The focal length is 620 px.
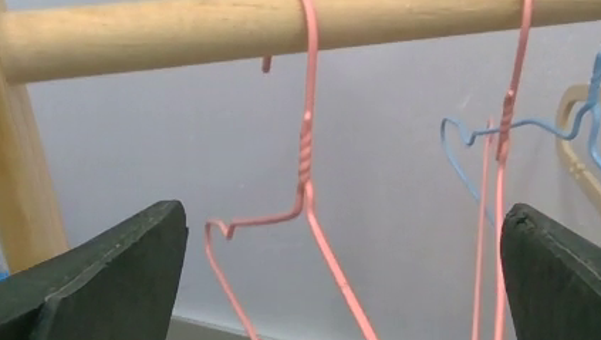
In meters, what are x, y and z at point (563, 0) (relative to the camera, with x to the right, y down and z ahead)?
(0.123, -0.079, 0.274)

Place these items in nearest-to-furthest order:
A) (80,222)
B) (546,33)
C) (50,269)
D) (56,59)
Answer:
(50,269), (56,59), (546,33), (80,222)

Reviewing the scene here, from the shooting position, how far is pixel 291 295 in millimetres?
864

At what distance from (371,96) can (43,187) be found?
18.75 inches

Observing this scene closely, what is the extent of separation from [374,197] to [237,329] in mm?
313

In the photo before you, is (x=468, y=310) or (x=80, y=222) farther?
(x=80, y=222)

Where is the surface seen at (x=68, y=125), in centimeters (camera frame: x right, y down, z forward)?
(-32.2, -6.3, 88.7)

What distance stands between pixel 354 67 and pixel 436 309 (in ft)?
1.079

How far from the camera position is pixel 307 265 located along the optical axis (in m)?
0.833

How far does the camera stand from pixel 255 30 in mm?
252

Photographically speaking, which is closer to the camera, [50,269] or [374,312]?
[50,269]

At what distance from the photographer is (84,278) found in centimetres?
9.8

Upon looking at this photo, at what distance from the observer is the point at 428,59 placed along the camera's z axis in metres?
0.650

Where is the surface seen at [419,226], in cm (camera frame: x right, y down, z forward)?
(14.7, 6.9, 74.2)

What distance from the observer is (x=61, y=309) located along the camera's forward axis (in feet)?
0.296

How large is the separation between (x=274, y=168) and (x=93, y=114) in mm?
271

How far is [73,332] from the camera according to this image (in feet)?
0.309

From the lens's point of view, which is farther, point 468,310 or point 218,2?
point 468,310

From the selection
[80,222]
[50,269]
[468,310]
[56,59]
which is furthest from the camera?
[80,222]

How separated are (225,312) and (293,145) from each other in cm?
30.5

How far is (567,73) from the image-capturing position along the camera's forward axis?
0.599m

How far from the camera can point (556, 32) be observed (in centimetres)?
58.4

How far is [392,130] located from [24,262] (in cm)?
49.6
